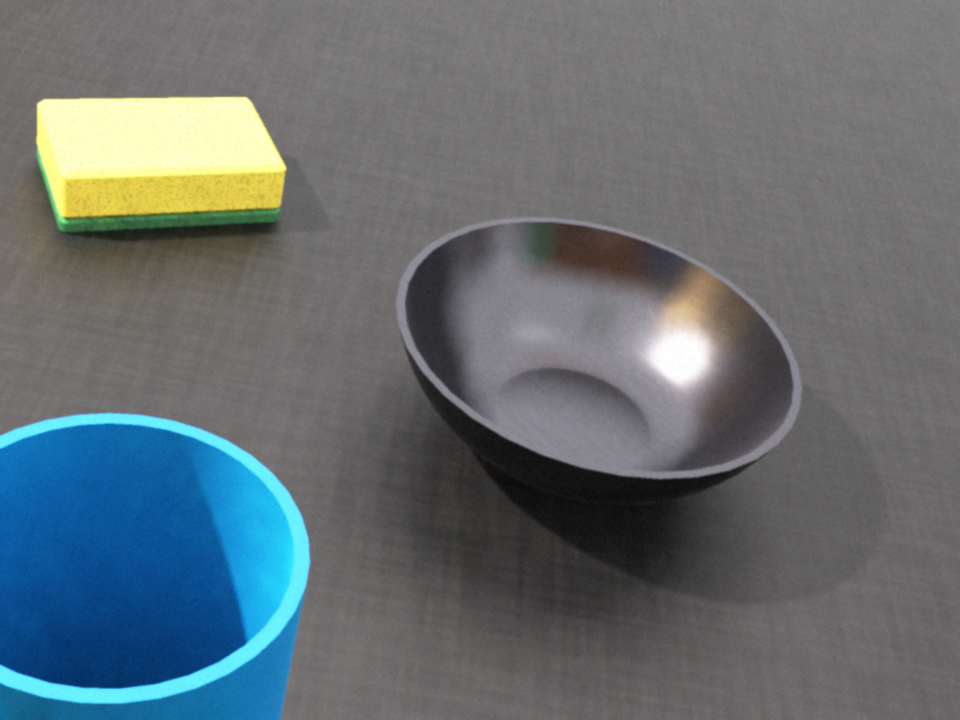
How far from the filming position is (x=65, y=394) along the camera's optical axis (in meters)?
0.463

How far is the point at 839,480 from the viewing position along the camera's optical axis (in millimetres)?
513

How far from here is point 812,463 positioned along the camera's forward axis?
51.7 centimetres

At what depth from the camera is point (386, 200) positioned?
1.968 feet

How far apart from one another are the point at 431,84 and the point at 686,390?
25.3cm

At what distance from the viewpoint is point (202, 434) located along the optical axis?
0.296 metres

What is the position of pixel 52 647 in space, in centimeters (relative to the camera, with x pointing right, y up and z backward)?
(-10.3, -6.9, -33.1)

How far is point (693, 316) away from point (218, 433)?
0.609 ft

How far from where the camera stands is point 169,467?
0.989 ft

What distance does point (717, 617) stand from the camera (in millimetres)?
444

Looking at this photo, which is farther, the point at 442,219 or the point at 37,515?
the point at 442,219

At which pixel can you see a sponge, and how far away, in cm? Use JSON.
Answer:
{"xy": [157, 163], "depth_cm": 53.5}

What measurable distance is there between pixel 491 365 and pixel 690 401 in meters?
0.075

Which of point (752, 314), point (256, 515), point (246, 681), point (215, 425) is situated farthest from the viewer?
point (752, 314)

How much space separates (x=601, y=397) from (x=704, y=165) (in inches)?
8.45

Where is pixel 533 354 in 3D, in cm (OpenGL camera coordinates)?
(2.0, 0.2, -52.6)

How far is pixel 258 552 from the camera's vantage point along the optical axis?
0.982ft

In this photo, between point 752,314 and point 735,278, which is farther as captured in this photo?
point 735,278
